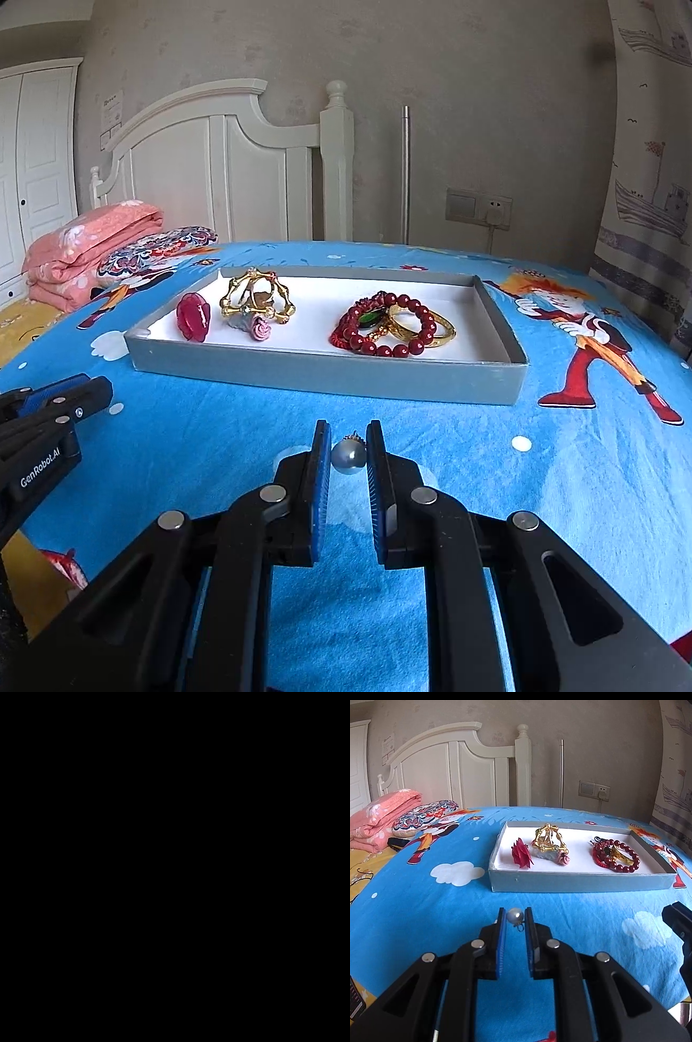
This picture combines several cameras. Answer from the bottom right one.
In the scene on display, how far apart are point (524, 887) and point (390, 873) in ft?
0.818

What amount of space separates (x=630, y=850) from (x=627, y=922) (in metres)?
0.152

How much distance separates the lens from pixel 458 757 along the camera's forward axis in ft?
2.540

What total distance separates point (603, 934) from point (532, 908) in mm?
83

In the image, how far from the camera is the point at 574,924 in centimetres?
15.7

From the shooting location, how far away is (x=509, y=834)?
0.310 metres

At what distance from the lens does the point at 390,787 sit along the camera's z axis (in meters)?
1.009

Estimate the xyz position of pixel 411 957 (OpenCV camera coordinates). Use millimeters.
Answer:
(-107, 85, 116)

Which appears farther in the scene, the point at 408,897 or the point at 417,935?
the point at 408,897

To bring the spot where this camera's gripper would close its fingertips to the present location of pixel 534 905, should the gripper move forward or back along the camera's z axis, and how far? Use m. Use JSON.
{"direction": "forward", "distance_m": 0.050}

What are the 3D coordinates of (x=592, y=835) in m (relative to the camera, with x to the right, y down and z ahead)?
(0.151, -0.076, 0.317)

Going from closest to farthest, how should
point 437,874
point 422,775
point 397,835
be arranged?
point 437,874 < point 397,835 < point 422,775

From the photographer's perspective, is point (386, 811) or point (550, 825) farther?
point (386, 811)

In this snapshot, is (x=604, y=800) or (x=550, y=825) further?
(x=604, y=800)

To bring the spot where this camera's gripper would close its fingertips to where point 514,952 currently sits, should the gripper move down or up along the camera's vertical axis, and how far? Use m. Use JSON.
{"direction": "down", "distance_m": 0.037}

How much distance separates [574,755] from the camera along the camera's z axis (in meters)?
0.665

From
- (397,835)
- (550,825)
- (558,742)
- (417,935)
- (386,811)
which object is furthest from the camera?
(386,811)

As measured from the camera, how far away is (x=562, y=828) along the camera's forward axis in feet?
1.045

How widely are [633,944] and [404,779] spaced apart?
160.3 centimetres

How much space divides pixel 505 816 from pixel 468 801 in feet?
2.091

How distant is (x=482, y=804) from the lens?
36.32 inches

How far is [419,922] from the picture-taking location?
153 millimetres

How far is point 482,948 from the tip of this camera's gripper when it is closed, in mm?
60

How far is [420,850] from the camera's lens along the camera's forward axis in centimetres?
29.8

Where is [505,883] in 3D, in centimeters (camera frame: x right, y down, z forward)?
(-1.8, 1.4, 18.7)

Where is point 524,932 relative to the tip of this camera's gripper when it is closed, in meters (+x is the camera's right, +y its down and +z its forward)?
(0.008, 0.023, 0.021)

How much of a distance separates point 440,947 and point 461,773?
1.022 m
